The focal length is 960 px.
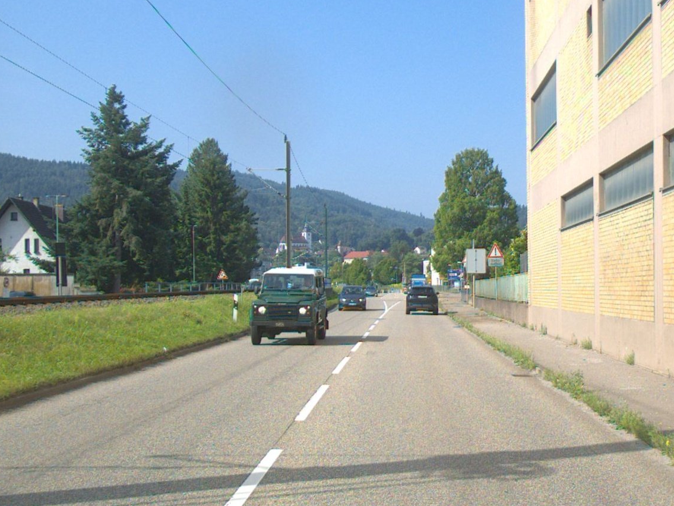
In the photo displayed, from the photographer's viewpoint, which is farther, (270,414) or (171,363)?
(171,363)

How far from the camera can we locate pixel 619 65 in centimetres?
1875

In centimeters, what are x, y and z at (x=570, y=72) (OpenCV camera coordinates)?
(602, -443, 2451)

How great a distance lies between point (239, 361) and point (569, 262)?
31.8ft

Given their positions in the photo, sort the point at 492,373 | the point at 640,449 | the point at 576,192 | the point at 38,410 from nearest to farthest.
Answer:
the point at 640,449, the point at 38,410, the point at 492,373, the point at 576,192

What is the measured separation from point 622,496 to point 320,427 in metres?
4.20

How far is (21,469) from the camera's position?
8.30m

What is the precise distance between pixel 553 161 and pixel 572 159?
3.03 m

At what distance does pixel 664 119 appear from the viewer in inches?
606

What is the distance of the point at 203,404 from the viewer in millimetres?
12668

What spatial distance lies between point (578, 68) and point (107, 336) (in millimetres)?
12603

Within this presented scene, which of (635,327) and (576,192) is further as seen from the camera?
(576,192)

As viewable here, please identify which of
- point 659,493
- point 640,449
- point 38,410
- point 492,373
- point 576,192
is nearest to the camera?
point 659,493

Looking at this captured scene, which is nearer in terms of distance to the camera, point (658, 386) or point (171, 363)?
point (658, 386)

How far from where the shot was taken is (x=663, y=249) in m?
15.4

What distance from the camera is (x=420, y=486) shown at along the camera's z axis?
7531mm

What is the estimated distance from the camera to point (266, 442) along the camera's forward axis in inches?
375

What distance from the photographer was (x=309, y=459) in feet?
28.1

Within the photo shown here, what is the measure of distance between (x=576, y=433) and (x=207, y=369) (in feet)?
30.9

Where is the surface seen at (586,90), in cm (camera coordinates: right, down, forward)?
(581, -361, 2209)

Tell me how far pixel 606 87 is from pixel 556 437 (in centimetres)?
1182

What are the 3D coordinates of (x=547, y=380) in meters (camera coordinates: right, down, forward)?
(3.51, 2.03, 15.76)

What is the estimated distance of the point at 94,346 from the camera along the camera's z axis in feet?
59.7
